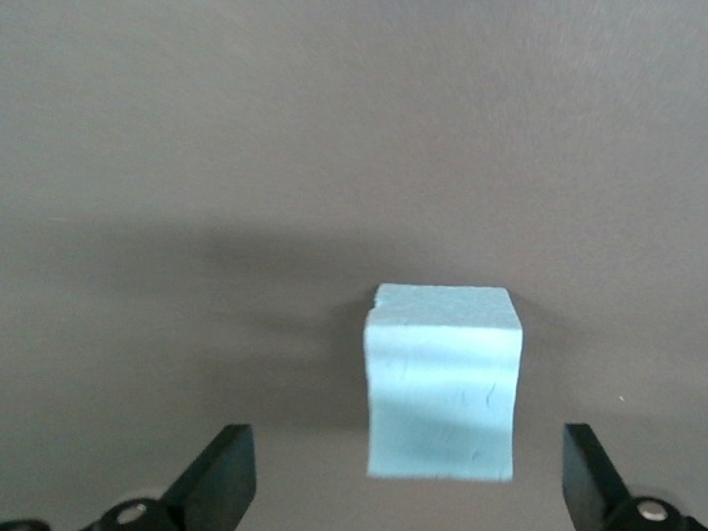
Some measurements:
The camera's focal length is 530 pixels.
distance camera to the blue block	19 centimeters
object length the blue block	8 centimeters
the blue block - width	5 centimeters
